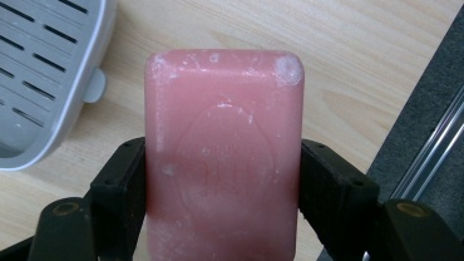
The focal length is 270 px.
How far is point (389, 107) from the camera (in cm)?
19.5
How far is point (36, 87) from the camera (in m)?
0.159
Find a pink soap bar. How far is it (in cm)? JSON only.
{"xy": [223, 159], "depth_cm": 8.1}
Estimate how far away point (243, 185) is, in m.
0.081
